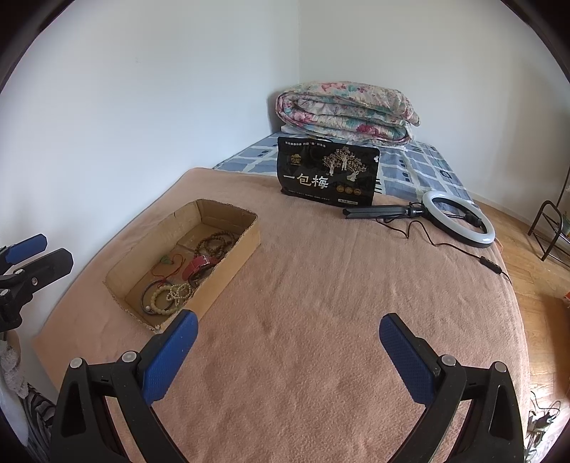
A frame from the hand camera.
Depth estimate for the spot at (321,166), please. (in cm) 46.6
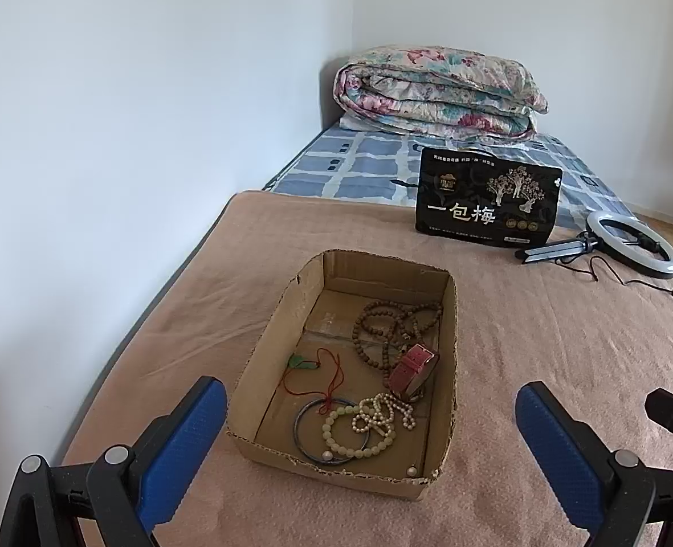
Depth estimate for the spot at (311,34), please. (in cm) 89.4
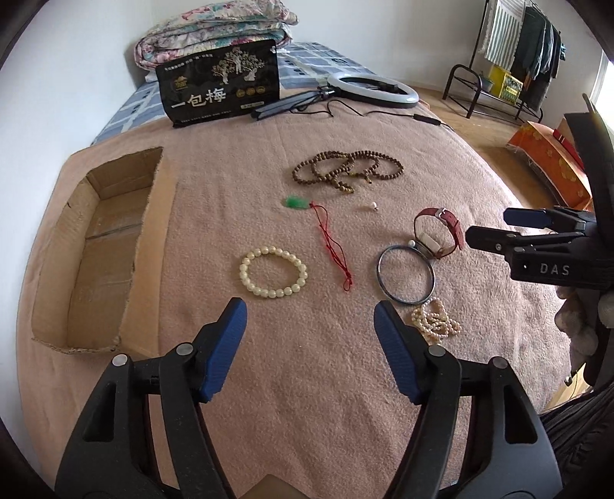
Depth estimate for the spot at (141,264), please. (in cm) 16.7
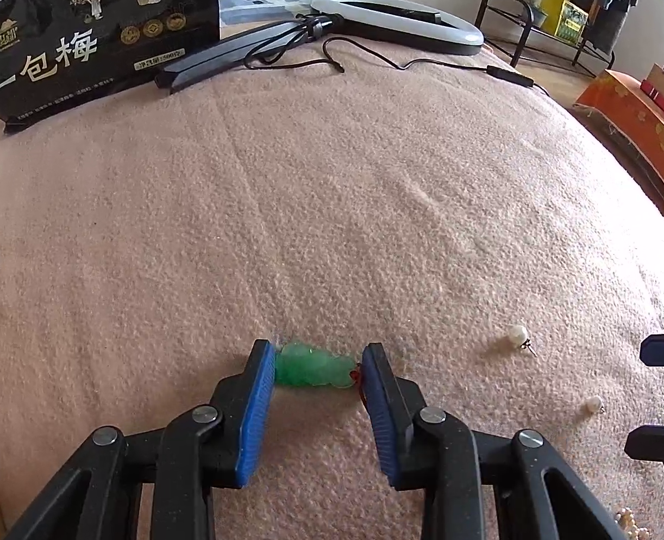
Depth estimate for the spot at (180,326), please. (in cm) 12.3
